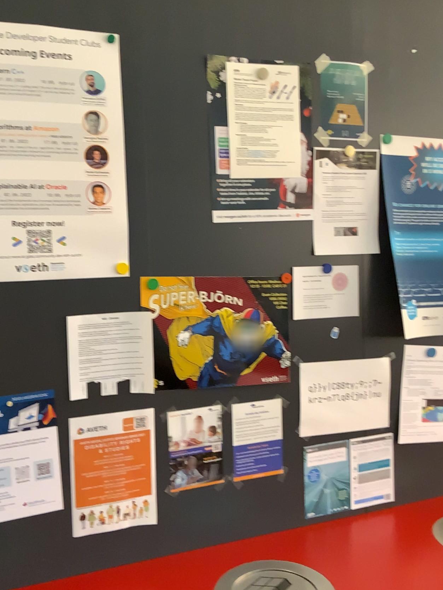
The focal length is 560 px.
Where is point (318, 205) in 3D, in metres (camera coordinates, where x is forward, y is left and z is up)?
(1.57, -0.27, 0.25)

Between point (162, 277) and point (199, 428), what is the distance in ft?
1.35

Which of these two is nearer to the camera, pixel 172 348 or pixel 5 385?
pixel 5 385

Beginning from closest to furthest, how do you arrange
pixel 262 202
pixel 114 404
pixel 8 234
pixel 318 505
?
pixel 8 234, pixel 114 404, pixel 262 202, pixel 318 505

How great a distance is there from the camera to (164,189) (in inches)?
55.7

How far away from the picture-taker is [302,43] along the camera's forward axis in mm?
1519

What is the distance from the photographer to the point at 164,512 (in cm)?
147

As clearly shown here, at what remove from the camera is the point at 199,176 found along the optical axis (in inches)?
56.8

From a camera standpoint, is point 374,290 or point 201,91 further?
point 374,290

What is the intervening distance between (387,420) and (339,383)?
21 centimetres

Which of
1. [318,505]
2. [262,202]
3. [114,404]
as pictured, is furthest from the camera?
[318,505]

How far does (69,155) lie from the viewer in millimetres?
1316

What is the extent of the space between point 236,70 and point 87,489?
1124mm

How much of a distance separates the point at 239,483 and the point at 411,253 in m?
0.83

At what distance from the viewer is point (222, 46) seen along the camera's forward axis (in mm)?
1440

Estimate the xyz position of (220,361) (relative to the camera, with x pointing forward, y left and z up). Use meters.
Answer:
(1.50, 0.00, -0.18)

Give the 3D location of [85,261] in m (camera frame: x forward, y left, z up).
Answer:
(1.35, 0.33, 0.08)

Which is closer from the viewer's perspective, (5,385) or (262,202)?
(5,385)

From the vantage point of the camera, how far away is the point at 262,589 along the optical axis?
4.35 ft

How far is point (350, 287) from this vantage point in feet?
5.33

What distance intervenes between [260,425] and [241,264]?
0.45m

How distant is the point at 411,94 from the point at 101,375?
1192mm

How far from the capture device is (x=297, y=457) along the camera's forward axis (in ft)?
5.27
